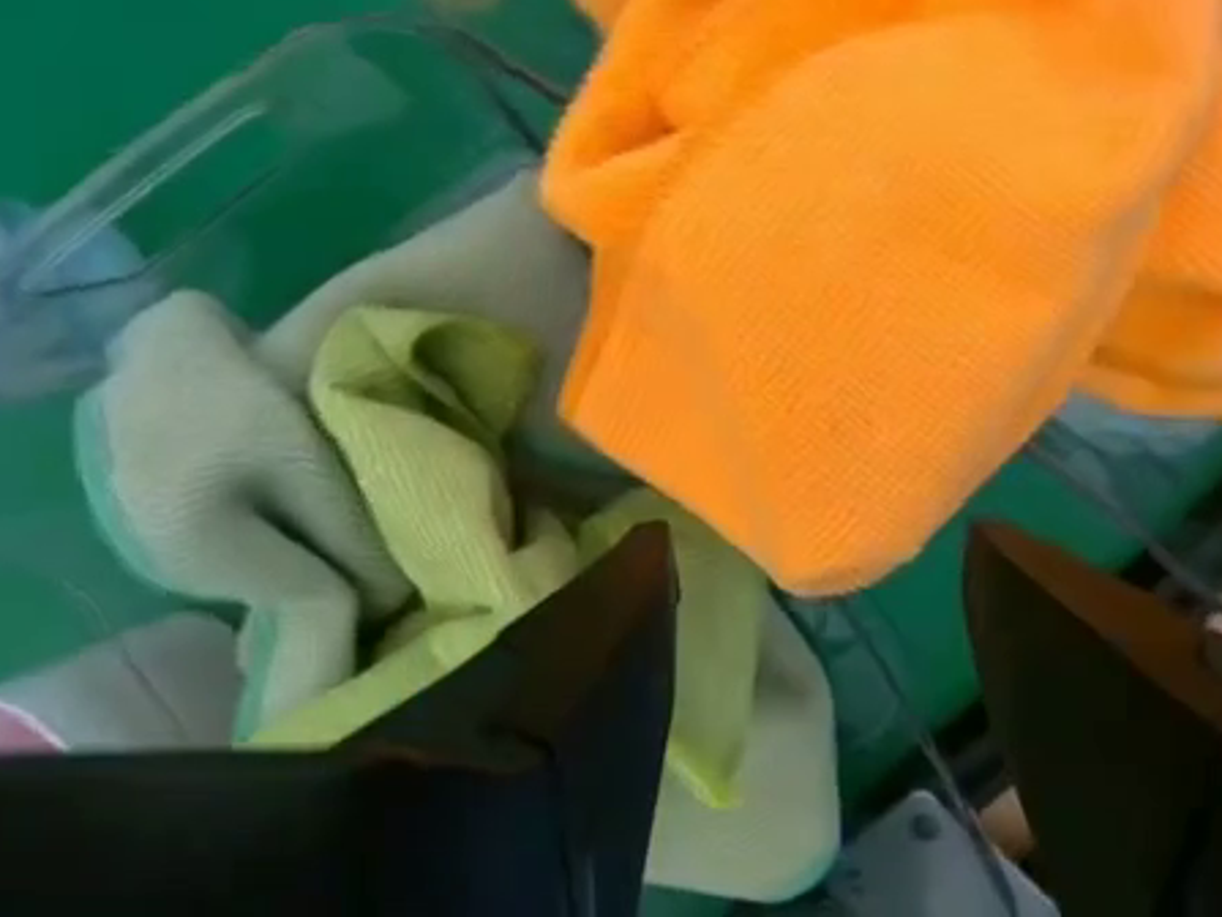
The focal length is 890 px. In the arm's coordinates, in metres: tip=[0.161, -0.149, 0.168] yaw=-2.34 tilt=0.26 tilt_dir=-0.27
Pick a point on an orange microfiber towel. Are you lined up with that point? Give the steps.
Orange microfiber towel: pixel (953, 236)
Where the gripper would land: (825, 490)
Offset right in the picture ≈ 0.020 m
Offset up in the picture ≈ 0.044 m
Picture right, in the arm's axes = (cos(yaw), sin(yaw)) = (cos(-2.34), sin(-2.34)) = (-0.696, -0.718)
Picture up, in the arm's axes = (-sin(yaw), cos(yaw)) = (0.718, -0.696)
Move = offset right * picture right + offset up * picture up = 0.020 * (-0.696, -0.718) + 0.044 * (0.718, -0.696) = (0.018, -0.045) m
Goal = tip + move = (0.161, -0.149) + (0.018, -0.045) = (0.179, -0.194) m
Length of the move = sqrt(0.018^2 + (-0.045)^2) = 0.048 m
Lined up (within 0.02 m)? 0.048 >= 0.02, so no
